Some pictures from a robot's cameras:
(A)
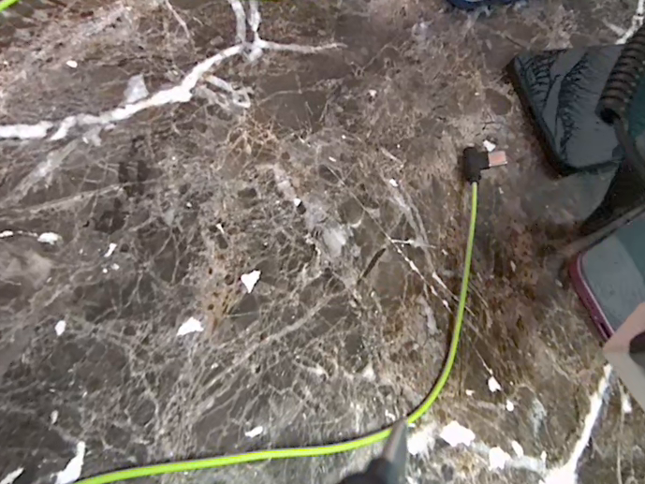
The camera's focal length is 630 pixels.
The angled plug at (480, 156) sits 29.9 centimetres from the camera.
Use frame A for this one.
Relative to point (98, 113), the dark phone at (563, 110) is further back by 10.3 centimetres.
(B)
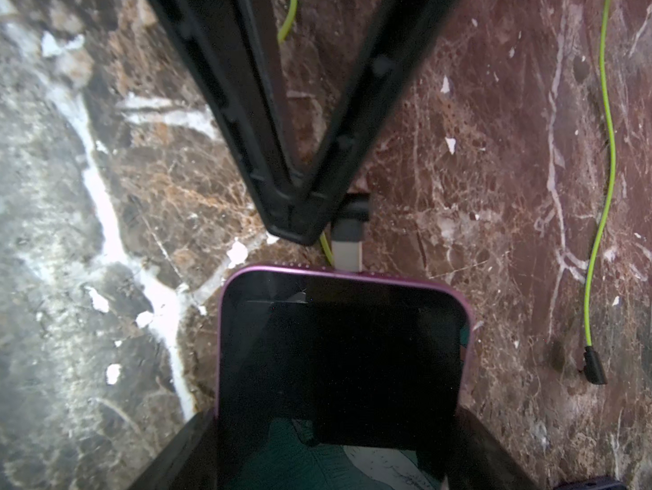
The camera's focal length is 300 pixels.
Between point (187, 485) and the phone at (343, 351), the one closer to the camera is point (187, 485).
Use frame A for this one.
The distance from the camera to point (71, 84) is 24.0 centimetres.
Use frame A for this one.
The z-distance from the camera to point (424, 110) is 30.9 centimetres.
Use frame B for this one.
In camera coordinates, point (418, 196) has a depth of 15.0 centimetres.
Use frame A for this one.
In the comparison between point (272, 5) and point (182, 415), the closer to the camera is point (182, 415).
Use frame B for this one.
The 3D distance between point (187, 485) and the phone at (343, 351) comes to 4.5 centimetres.
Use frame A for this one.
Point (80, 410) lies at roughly 20.3 centimetres from the camera.
